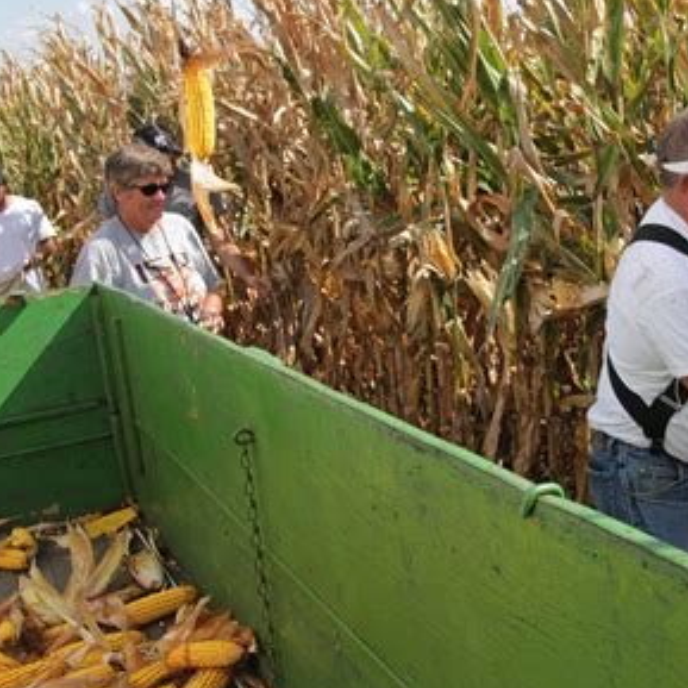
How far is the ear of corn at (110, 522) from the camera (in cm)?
474.2
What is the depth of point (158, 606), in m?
3.961
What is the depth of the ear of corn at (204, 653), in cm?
339.6
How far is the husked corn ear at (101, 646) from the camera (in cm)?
371.7
